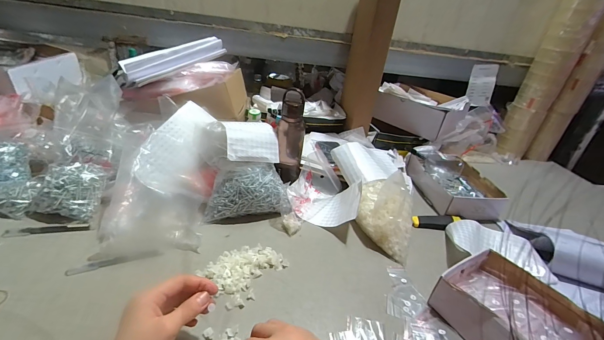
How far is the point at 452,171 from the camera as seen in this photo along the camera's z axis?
2.667ft

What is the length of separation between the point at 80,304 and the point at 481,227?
0.757 metres

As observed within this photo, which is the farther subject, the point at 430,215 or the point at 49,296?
the point at 430,215

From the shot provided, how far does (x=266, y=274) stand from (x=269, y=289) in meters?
0.032

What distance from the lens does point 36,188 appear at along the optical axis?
0.550 m

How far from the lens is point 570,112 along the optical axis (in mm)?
1017

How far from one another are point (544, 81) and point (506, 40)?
18.6cm

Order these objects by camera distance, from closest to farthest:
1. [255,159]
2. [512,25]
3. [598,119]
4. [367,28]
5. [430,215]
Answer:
1. [255,159]
2. [430,215]
3. [367,28]
4. [512,25]
5. [598,119]

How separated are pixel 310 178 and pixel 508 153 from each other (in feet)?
2.882

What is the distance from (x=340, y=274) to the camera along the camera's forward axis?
1.675 ft

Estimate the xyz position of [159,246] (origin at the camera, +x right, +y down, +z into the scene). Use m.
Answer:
(-0.261, 0.140, 0.517)

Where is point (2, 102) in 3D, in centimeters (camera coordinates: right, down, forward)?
(-69.9, -15.8, 66.1)

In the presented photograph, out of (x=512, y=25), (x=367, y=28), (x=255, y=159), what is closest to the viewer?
(x=255, y=159)

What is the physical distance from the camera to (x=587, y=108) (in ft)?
3.989

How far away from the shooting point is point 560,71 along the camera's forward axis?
3.009 feet

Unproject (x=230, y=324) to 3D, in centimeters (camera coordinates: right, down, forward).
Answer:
(-10.3, 22.2, 40.8)

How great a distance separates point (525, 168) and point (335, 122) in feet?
2.361

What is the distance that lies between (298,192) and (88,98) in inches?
20.31

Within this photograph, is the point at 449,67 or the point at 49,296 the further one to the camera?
the point at 449,67

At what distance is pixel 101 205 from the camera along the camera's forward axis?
57.6 centimetres

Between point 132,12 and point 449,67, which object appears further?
point 449,67

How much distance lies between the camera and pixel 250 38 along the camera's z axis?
0.897 m

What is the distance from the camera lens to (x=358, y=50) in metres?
0.855
